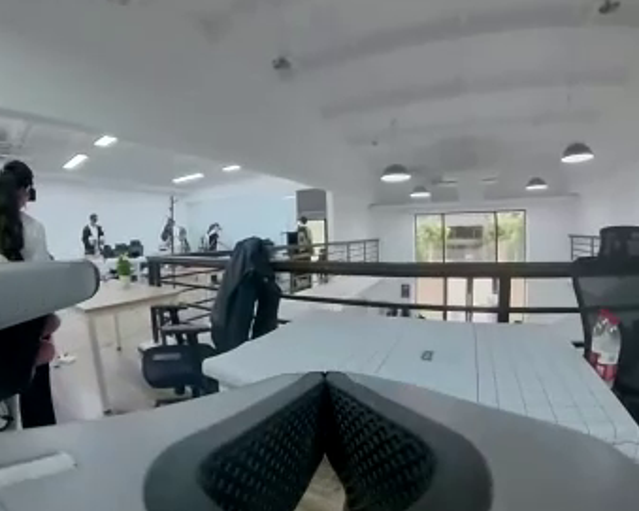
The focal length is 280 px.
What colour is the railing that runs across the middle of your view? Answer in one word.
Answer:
Black
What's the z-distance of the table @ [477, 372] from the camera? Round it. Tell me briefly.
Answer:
Depth: 0.8 meters.
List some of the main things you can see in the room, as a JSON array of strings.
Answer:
["table", "office chair", "jacket", "railing", "hanging lamps", "window", "plant", "people"]
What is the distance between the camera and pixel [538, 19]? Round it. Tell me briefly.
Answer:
Maybe 2.0 meters.
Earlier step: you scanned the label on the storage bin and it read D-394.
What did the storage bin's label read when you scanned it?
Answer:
D-394
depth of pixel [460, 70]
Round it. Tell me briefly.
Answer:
Its depth is about 3.1 meters.
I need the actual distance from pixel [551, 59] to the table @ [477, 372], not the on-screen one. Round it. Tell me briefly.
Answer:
It's about 4.2 meters.
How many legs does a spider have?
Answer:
Eight legs
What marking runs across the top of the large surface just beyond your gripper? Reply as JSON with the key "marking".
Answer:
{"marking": "thin dark lines"}
